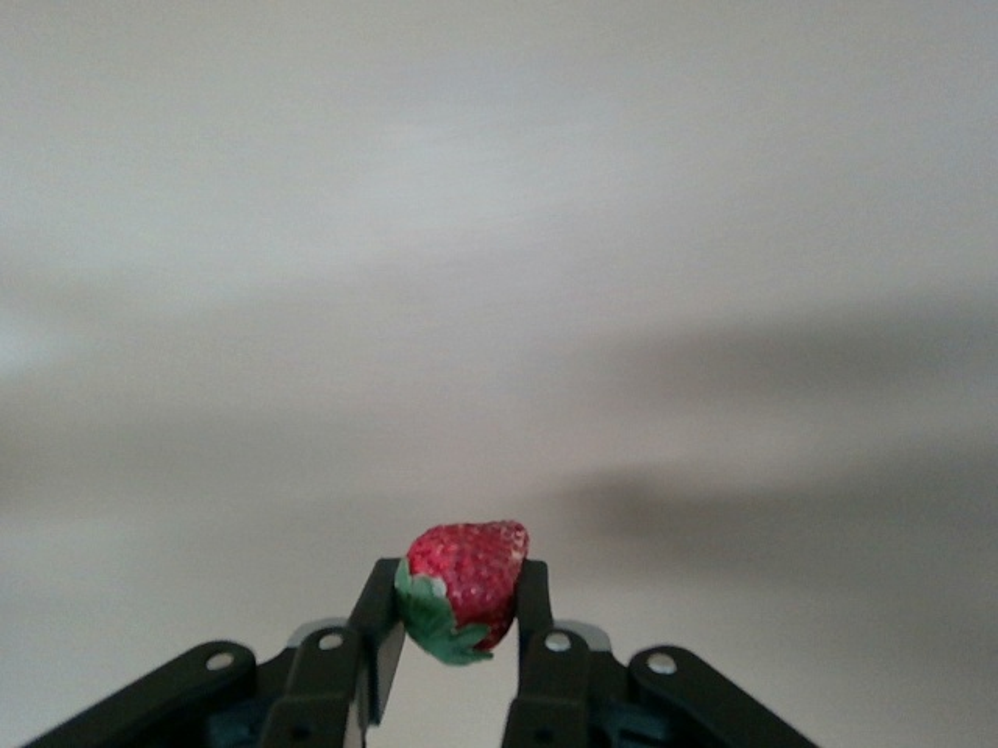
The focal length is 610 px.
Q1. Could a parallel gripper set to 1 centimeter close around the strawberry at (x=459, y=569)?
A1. No

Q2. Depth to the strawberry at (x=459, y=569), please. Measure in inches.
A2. 5.5 inches

